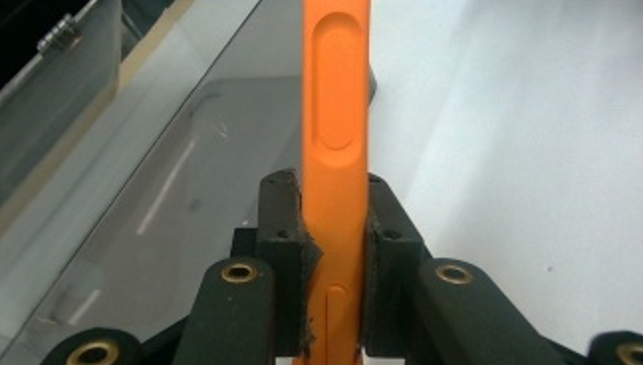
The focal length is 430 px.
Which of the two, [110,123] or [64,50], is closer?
[64,50]

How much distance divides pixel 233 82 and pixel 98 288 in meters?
0.176

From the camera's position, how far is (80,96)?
0.295 meters

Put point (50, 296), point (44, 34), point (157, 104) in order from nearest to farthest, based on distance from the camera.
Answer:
point (50, 296), point (157, 104), point (44, 34)

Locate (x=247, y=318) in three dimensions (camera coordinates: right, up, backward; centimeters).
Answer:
(-1.1, -1.9, -6.1)

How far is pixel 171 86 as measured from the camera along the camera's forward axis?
1.172 feet

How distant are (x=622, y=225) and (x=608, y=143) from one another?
1.51 inches

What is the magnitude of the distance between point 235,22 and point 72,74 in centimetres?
11.7

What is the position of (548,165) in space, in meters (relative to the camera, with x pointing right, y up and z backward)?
(0.095, 0.007, -0.190)

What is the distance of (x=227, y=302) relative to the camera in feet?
0.210

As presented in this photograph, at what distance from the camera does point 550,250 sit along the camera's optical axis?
169 millimetres

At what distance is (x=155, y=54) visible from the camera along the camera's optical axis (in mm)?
334

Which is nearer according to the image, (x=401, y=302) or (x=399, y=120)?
(x=401, y=302)

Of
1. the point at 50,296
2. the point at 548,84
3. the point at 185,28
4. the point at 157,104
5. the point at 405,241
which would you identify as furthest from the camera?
the point at 157,104

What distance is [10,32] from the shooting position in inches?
53.44

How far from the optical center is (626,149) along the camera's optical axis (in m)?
0.183

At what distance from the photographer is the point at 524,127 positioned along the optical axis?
0.677 feet

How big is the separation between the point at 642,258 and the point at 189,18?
11.03 inches

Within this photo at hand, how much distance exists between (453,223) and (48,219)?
0.291 m

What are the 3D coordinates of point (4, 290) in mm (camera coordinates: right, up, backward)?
(-220, -75, -279)

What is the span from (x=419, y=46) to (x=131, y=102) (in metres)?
0.246

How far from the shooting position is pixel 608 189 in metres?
0.176

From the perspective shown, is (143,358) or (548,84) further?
(548,84)
